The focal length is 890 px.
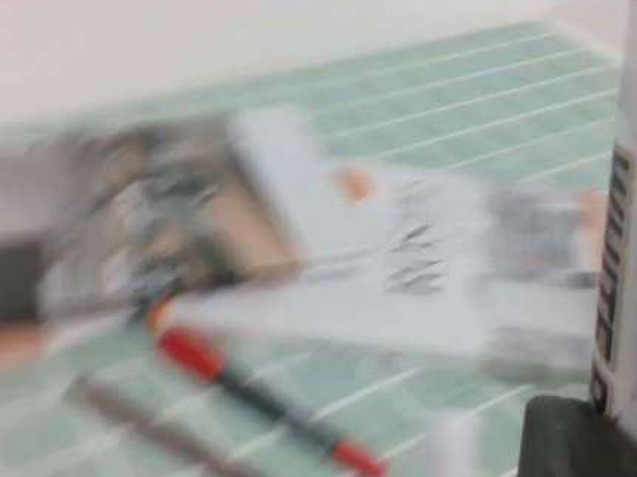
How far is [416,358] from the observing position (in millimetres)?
494

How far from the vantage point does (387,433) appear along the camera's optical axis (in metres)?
0.455

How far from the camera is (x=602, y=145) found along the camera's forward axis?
2.370ft

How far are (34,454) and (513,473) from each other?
0.233 metres

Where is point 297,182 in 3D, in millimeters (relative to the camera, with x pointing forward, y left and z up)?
(620, 14, 39)

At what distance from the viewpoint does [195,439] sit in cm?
44.1

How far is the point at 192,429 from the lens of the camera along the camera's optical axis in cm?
44.7

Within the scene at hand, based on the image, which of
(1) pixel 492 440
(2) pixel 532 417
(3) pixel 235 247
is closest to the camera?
(2) pixel 532 417

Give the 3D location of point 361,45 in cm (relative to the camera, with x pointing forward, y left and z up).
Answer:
(82.6, -3.9, 17.6)

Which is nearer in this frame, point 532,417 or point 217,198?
point 532,417

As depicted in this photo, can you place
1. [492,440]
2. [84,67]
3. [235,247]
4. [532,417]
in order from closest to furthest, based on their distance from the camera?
[532,417]
[492,440]
[235,247]
[84,67]

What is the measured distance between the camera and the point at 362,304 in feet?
1.699

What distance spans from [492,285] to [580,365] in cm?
7.8

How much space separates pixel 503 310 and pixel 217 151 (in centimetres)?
24.3

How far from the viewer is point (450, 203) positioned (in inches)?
24.57

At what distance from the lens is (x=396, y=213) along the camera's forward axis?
23.89 inches

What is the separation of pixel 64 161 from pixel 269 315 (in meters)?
0.211

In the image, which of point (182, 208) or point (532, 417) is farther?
point (182, 208)

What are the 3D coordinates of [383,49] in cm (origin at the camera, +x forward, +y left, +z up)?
(84.9, -6.1, 17.7)

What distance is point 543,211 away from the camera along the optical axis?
0.624m

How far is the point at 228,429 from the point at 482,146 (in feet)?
1.151

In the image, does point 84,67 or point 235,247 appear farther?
point 84,67

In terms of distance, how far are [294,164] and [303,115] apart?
0.097 meters
